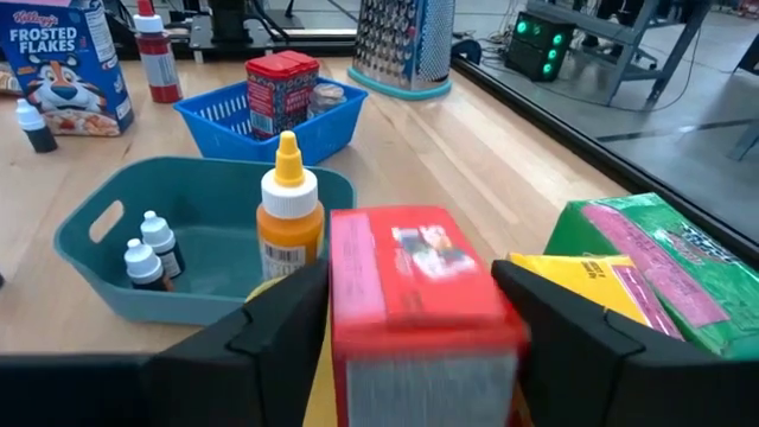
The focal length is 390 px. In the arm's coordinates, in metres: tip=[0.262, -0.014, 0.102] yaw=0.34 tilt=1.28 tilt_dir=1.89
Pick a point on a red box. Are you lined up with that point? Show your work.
Red box: pixel (431, 330)
Spot straight below the gripper: (415, 278)
Offset right in the image ≈ 0.000 m
Offset up in the image ≈ -0.024 m
Image right, in the arm's axes = (cos(yaw), sin(yaw)) = (cos(0.34), sin(0.34)) = (0.943, 0.333)
Image up, in the arm's axes = (-sin(yaw), cos(yaw)) = (-0.333, 0.943)
Move = offset right * image right + offset up * image up = 0.000 * (0.943, 0.333) + (-0.024) * (-0.333, 0.943) = (0.008, -0.023) m
Goal = tip + move = (0.262, -0.014) + (0.008, -0.023) = (0.270, -0.037) m
Distance to move = sqrt(0.008^2 + (-0.023)^2) = 0.024 m
Lined up (within 0.02 m)? 0.024 >= 0.02, so no
